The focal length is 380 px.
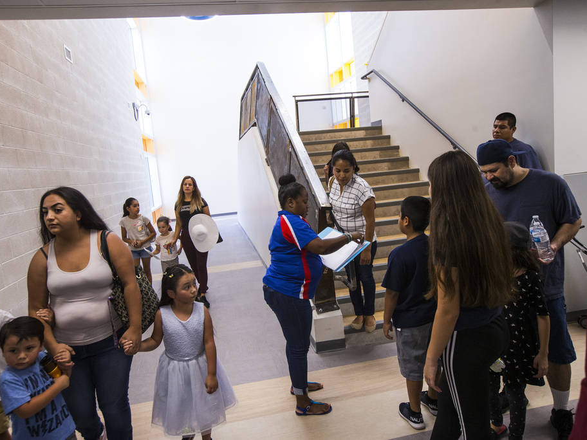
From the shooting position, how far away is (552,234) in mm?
2293

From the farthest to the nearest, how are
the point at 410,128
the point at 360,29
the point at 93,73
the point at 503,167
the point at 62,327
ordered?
the point at 360,29 > the point at 93,73 > the point at 410,128 > the point at 503,167 > the point at 62,327

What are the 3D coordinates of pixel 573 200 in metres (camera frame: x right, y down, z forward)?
(1.69, -0.12, 2.27)

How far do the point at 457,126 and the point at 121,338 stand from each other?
4.61m

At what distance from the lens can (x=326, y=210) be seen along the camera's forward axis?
3.28 meters

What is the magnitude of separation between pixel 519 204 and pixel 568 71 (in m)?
1.85

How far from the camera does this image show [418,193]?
5.47 meters

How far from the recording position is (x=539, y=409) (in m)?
2.44

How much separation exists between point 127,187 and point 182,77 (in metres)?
7.63

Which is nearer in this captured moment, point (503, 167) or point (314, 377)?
point (503, 167)

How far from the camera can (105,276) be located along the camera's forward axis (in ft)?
5.81

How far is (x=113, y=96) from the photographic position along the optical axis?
8.88 meters

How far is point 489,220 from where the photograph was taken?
1.42 m

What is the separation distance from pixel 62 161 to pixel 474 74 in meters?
5.45

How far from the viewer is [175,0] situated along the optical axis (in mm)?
2704

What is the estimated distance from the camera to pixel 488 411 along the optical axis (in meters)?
1.51

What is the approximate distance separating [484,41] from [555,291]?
3051mm

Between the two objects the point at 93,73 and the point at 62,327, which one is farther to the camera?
the point at 93,73

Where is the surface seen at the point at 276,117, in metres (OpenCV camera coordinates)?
(-0.24, -1.42, 5.19)

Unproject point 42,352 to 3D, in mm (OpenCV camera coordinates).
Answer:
(-1164, 612, 1730)

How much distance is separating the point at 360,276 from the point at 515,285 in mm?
1577

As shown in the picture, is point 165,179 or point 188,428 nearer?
point 188,428

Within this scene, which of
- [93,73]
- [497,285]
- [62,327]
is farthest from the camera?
[93,73]
